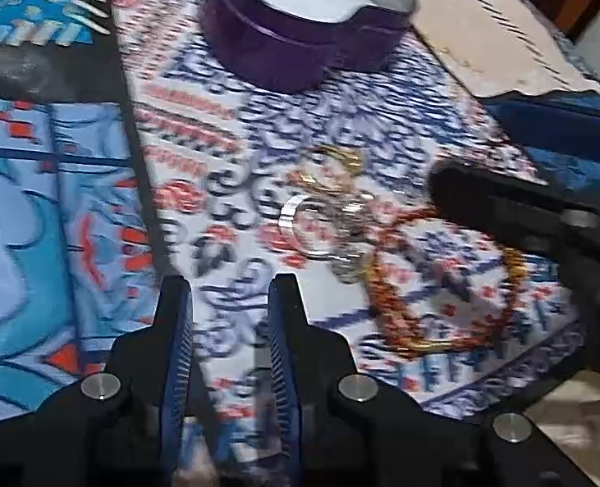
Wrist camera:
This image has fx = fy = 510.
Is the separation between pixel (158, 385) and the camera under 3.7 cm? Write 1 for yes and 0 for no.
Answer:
0
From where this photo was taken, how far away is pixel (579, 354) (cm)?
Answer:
15.0 cm.
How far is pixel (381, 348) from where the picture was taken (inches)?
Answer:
5.9 in.
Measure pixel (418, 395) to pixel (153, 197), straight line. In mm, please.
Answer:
105 mm.
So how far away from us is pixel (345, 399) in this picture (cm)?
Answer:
8.3 cm.
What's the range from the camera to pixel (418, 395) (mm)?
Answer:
138 mm.
